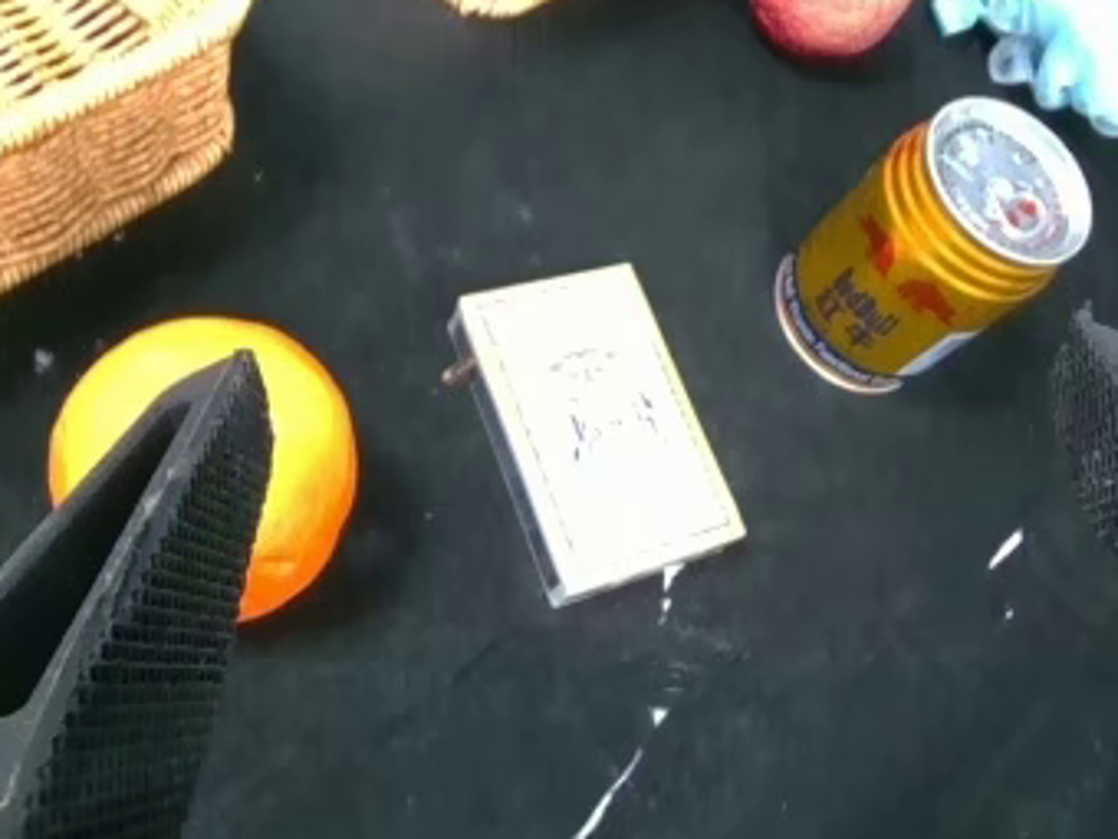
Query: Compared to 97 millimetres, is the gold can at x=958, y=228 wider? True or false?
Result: False.
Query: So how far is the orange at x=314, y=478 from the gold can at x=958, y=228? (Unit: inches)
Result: About 7.9 inches.
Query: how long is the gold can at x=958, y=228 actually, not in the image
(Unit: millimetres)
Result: About 107 millimetres.
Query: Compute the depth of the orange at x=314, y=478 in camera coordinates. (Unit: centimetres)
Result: About 24.5 centimetres.
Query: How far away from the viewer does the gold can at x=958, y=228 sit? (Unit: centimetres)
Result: About 31.5 centimetres.
